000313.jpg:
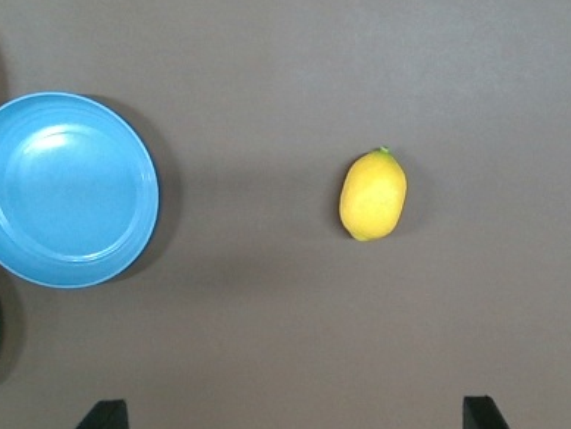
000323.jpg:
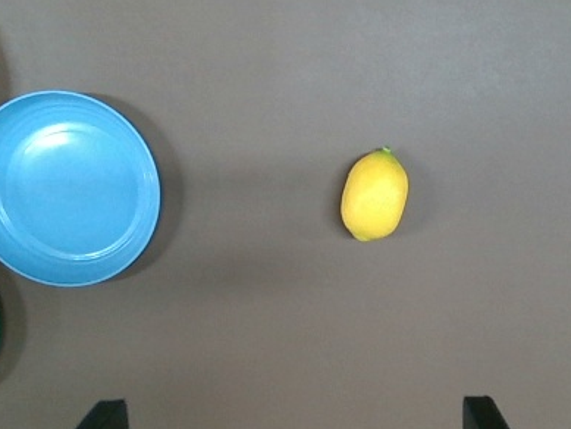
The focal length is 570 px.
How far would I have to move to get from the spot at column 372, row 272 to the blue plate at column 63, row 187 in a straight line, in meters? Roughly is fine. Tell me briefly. Looks like 0.33m.
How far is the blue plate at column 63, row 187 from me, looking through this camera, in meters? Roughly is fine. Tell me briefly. 0.61m from the camera.
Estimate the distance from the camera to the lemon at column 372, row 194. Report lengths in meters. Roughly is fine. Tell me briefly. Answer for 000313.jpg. It's roughly 0.50m from the lens.
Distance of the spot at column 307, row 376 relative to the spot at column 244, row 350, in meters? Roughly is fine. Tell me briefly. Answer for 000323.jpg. The distance is about 0.07m.
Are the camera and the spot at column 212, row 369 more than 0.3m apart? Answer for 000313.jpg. yes
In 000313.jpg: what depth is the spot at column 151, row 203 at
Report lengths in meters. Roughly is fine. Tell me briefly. About 0.59m.
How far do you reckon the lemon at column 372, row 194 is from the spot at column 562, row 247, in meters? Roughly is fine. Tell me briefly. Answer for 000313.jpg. They're about 0.23m apart.
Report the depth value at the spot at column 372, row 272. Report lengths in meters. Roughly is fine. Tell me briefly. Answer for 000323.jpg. The camera is 0.60m from the spot at column 372, row 272.
